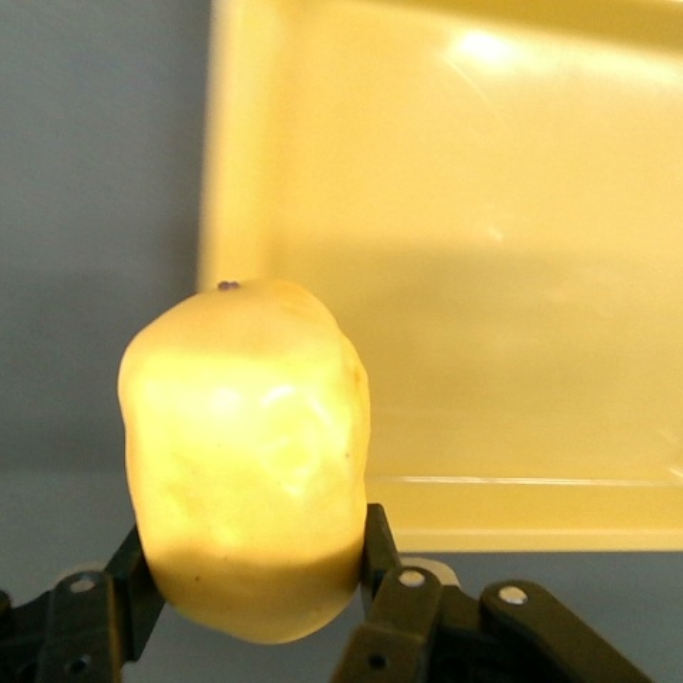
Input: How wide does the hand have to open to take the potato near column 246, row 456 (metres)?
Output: Approximately 0.057 metres.
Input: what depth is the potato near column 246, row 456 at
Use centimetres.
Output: Approximately 11.5 centimetres.
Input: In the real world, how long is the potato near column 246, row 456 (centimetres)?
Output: Approximately 8.8 centimetres.
